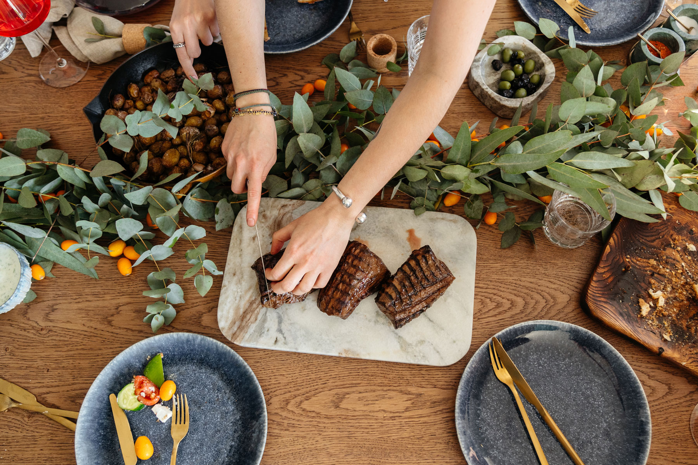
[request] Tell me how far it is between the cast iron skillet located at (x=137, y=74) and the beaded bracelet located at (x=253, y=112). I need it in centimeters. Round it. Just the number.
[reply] 20
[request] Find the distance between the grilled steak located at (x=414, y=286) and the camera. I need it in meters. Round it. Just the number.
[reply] 0.62
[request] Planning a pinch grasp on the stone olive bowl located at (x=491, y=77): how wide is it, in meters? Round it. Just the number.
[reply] 0.12
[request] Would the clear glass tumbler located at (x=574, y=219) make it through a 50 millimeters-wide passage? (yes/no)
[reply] No.
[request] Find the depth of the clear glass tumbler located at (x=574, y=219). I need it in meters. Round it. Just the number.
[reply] 0.67
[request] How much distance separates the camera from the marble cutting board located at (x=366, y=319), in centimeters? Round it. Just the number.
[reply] 65
